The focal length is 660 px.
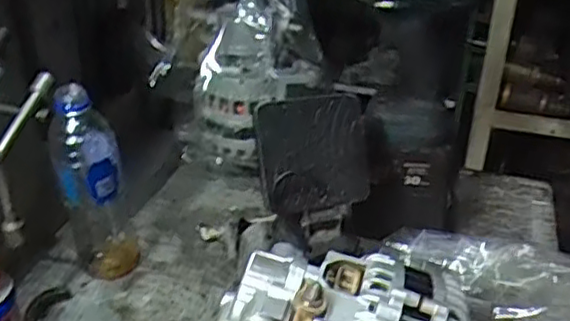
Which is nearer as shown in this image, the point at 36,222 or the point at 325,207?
the point at 325,207

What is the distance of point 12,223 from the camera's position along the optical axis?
1.791 feet

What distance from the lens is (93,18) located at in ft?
2.41

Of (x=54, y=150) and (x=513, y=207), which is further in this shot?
(x=513, y=207)

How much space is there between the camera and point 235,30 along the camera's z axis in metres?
0.80

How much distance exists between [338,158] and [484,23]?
93.6 cm

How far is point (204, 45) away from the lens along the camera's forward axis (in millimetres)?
844

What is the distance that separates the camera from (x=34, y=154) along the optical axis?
2.294 feet

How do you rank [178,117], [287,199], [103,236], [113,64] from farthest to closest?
[178,117]
[113,64]
[103,236]
[287,199]

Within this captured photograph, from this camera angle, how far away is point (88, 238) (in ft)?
2.31

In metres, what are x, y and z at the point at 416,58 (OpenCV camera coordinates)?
(0.157, -0.122, 0.784)

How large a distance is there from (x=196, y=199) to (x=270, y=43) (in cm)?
21.9

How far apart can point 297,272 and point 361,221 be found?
0.891 feet

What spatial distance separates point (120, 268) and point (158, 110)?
0.832 ft

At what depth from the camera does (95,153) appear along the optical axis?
645 millimetres

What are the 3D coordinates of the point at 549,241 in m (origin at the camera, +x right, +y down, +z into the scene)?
(0.330, 0.101, 0.804)

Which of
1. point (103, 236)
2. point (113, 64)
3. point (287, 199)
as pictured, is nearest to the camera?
point (287, 199)

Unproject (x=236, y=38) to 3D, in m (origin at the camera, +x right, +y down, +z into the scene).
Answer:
(-0.058, -0.147, 0.805)

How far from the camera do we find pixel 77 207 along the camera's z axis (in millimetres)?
674

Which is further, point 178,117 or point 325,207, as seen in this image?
point 178,117

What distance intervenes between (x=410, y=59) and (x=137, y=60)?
1.135 feet

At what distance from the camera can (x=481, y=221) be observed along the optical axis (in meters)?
0.83

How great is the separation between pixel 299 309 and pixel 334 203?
7.07 inches
